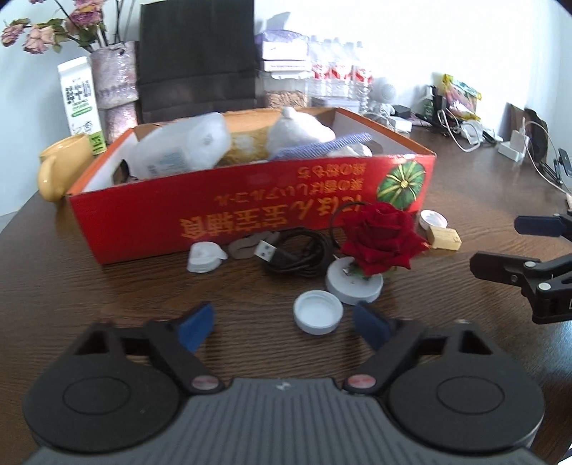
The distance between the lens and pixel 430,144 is 20.5 inches.
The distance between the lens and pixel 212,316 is 5.4 inches.
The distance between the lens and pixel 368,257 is 6.3 inches.
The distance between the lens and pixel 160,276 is 7.5 inches.
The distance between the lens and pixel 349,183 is 8.4 inches.
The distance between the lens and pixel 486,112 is 29.0 inches.
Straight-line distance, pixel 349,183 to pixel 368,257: 3.1 inches.
